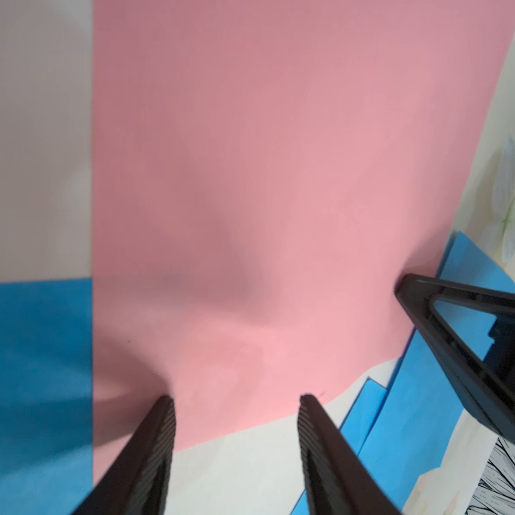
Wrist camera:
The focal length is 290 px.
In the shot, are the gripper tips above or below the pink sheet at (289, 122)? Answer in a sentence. The gripper tips appear below the pink sheet at (289, 122) in the shot.
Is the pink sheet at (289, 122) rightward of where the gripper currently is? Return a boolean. true
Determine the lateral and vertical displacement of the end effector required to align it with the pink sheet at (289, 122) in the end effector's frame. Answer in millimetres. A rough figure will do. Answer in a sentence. You'd move 15mm right and 81mm up.
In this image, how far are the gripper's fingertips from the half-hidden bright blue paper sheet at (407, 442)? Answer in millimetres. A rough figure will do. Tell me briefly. About 205mm.
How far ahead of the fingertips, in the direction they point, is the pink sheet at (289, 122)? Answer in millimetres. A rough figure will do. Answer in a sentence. The pink sheet at (289, 122) is 31mm ahead.
